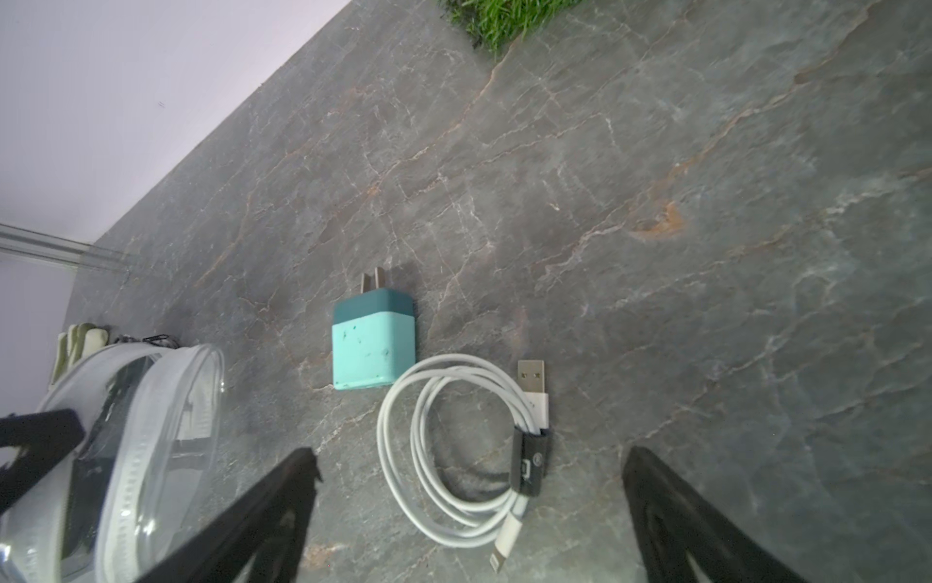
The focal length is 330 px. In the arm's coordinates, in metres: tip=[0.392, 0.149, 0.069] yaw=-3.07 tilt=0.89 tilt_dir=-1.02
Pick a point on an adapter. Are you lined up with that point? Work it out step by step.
Adapter: pixel (374, 348)
Where the gripper would land if it went straight down: (523, 448)
Error right in the image ≈ -0.072 m
Error up in the image ≈ 0.039 m
Image right, in the arm's axes = (cos(yaw), sin(yaw)) = (cos(-3.07), sin(-3.07)) = (-0.997, -0.072)
Image up, in the arm's axes = (-sin(yaw), cos(yaw)) = (0.072, -0.997)
Move = error right × image right + error up × image up = -0.072 × (-0.997, -0.072) + 0.039 × (0.072, -0.997) = (0.075, -0.034) m
Goal = tip + move = (0.392, 0.149) + (0.075, -0.034) = (0.467, 0.115) m
Distance to move = √(0.075² + (-0.034)²) = 0.082 m
Lined up (within 0.02 m)? 0.082 ≥ 0.02, so no
